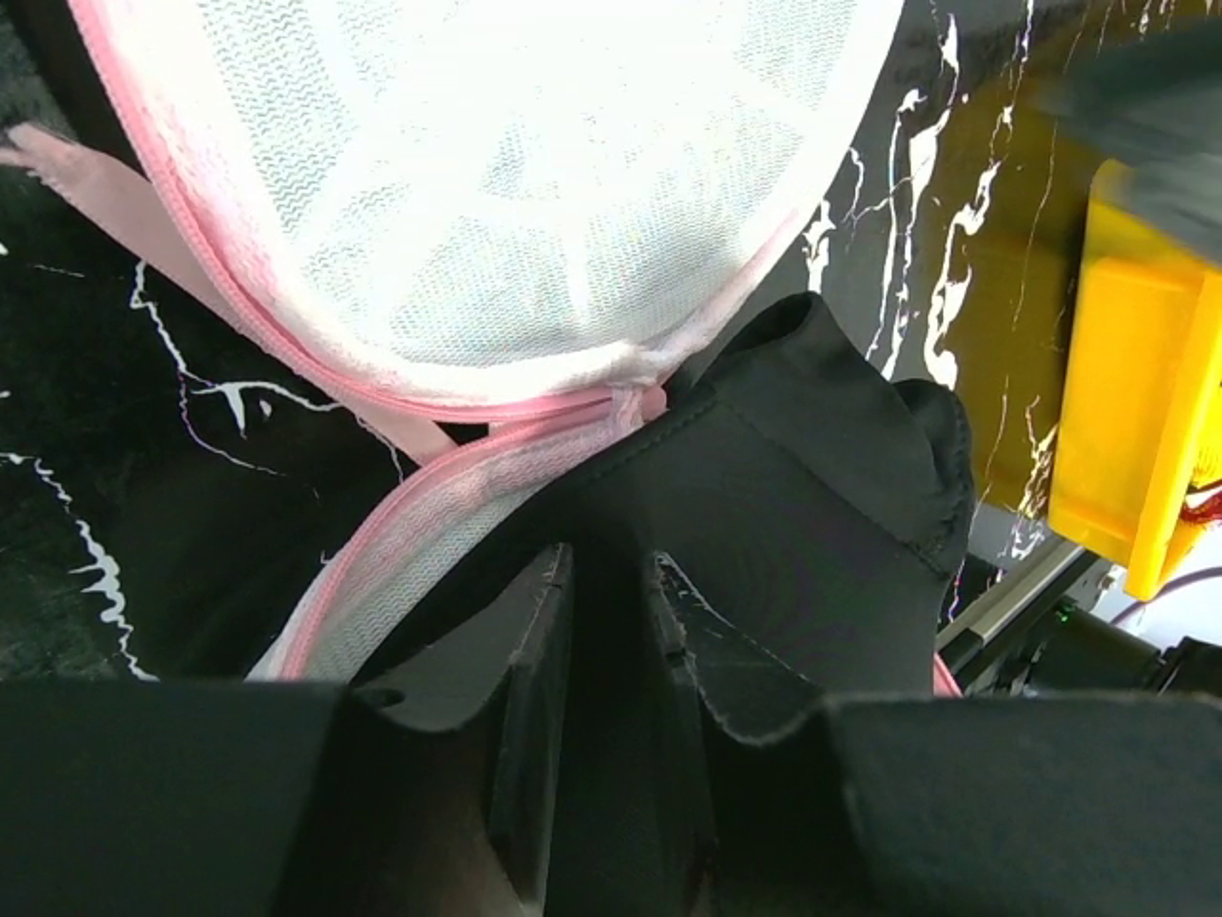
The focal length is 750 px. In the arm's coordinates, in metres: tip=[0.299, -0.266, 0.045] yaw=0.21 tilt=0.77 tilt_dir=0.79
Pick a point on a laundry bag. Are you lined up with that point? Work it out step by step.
Laundry bag: at (518, 191)
Going straight down, the gripper lands at: (604, 562)
Offset right in the picture: about 0.000 m
Offset up in the picture: about 0.067 m
Picture right, in the arm's axes = (cos(yaw), sin(yaw)) = (cos(0.21), sin(0.21)) = (0.978, 0.208)
Picture up, in the arm's axes = (-sin(yaw), cos(yaw)) = (-0.208, 0.978)
Move = offset right * picture right + offset up * picture up = 0.000 * (0.978, 0.208) + 0.067 * (-0.208, 0.978) = (-0.014, 0.066) m
Goal = tip + move = (0.299, -0.266) + (-0.014, 0.066) = (0.285, -0.200) m
Length of the move = sqrt((-0.014)^2 + 0.066^2) = 0.067 m
Lined up (within 0.02 m)? 0.067 >= 0.02, so no
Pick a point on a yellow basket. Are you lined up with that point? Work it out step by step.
Yellow basket: at (1146, 383)
Going straight down, the gripper lands at: (604, 562)
Offset right in the picture: about 0.288 m
Offset up in the picture: about -0.025 m, after correcting for the viewing angle (in raw pixels, the point is above the landing spot)
Picture right, in the arm's axes = (cos(yaw), sin(yaw)) = (cos(0.21), sin(0.21)) = (0.978, 0.208)
Picture up, in the arm's axes = (-sin(yaw), cos(yaw)) = (-0.208, 0.978)
Move = offset right * picture right + offset up * picture up = 0.288 * (0.978, 0.208) + (-0.025) * (-0.208, 0.978) = (0.287, 0.035) m
Goal = tip + move = (0.299, -0.266) + (0.287, 0.035) = (0.586, -0.231) m
Length of the move = sqrt(0.287^2 + 0.035^2) = 0.289 m
Lined up (within 0.02 m)? 0.289 >= 0.02, so no
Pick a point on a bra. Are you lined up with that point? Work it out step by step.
Bra: at (802, 480)
Going straight down, the gripper lands at: (604, 562)
Offset right in the picture: about 0.044 m
Offset up in the picture: about 0.010 m
Picture right, in the arm's axes = (cos(yaw), sin(yaw)) = (cos(0.21), sin(0.21)) = (0.978, 0.208)
Picture up, in the arm's axes = (-sin(yaw), cos(yaw)) = (-0.208, 0.978)
Move = offset right * picture right + offset up * picture up = 0.044 * (0.978, 0.208) + 0.010 * (-0.208, 0.978) = (0.041, 0.019) m
Goal = tip + move = (0.299, -0.266) + (0.041, 0.019) = (0.340, -0.247) m
Length of the move = sqrt(0.041^2 + 0.019^2) = 0.045 m
Lined up (within 0.02 m)? 0.045 >= 0.02, so no
